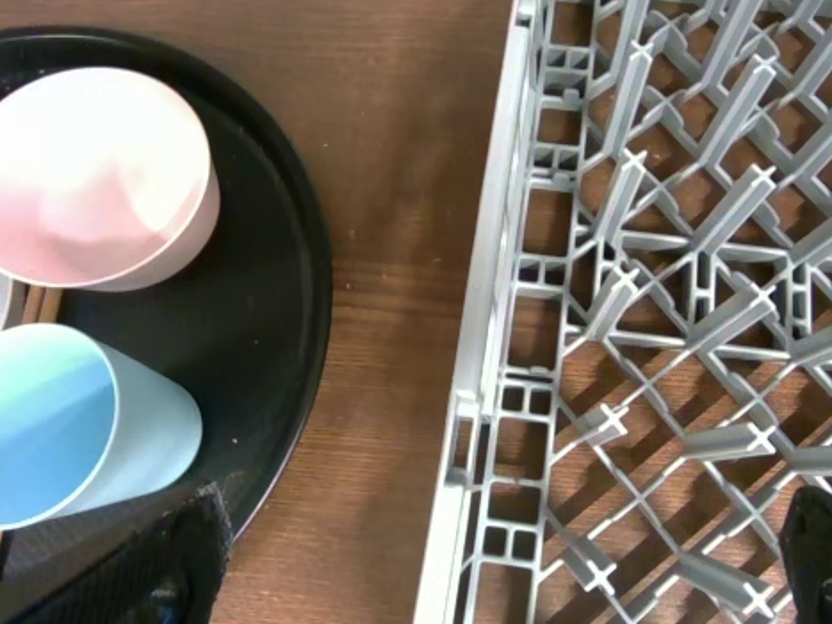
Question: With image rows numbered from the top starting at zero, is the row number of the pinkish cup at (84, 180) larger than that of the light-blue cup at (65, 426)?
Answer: no

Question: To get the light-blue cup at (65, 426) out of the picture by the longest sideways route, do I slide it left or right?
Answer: right

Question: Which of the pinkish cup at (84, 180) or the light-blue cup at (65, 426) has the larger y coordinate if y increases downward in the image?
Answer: the light-blue cup

